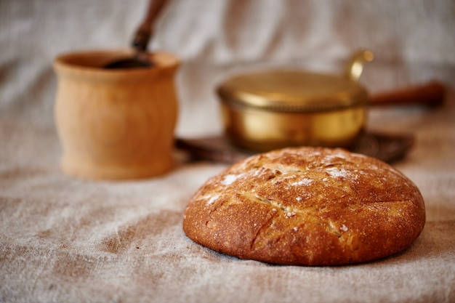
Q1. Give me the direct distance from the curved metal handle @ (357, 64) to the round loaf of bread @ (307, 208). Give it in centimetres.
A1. 36.4

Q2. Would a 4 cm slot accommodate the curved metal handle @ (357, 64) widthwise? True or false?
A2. true

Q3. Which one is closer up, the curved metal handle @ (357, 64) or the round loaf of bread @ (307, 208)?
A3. round loaf of bread

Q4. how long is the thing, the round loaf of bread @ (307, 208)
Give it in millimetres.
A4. 197

